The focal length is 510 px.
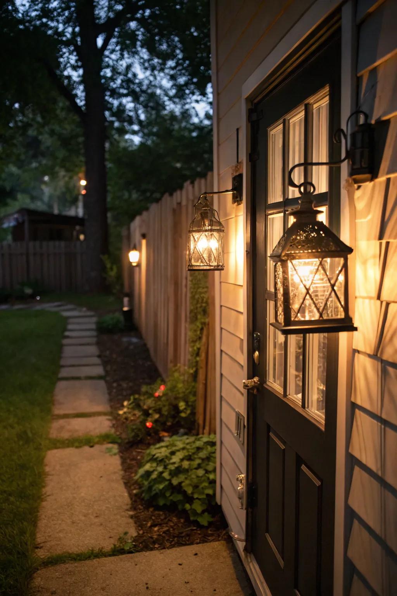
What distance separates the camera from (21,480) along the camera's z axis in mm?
3910

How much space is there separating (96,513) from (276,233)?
2424 millimetres

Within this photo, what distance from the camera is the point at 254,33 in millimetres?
2654

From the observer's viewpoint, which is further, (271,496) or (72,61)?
(72,61)

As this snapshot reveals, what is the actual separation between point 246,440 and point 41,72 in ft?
35.6

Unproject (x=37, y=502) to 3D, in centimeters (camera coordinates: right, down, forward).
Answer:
(-115, 147, 369)

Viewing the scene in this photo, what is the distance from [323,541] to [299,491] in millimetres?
286

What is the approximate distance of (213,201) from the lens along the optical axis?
401 centimetres

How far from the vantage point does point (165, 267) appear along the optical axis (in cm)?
648

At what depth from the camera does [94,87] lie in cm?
1580

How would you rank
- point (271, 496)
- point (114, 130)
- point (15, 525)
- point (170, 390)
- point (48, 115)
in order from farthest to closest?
point (114, 130) → point (48, 115) → point (170, 390) → point (15, 525) → point (271, 496)

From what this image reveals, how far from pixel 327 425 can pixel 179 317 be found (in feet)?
12.9

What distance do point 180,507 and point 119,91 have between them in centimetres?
1710

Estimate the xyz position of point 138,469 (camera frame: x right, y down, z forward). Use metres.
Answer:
(-0.51, 1.46, 4.37)

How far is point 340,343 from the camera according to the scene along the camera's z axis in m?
1.73

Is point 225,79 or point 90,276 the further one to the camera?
point 90,276

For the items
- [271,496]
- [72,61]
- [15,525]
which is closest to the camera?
[271,496]

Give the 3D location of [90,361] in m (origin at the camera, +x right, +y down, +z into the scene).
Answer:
(-1.68, 0.99, 8.02)

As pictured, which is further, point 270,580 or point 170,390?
point 170,390

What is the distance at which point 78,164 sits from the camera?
21.4 meters

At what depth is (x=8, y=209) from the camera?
158 ft

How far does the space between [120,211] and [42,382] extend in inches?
430

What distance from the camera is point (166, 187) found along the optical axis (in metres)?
16.2
